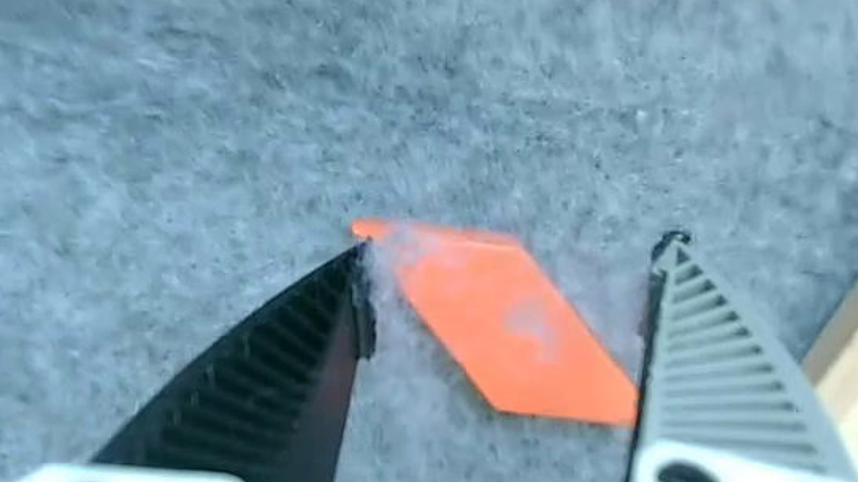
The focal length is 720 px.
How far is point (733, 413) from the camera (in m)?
0.084
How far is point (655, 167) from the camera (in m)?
0.149
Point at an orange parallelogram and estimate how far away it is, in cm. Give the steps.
Location: (503, 322)
Edges: (452, 356), (548, 279)
Apparent size = sqrt((548 - 452)^2 + (356 - 279)^2) = 123 px
True size: about 2.5 cm
Distance from the camera = focal length * true size / apparent size = 720 * 2.5 / 123 = 14.6 cm
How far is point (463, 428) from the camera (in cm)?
15.6
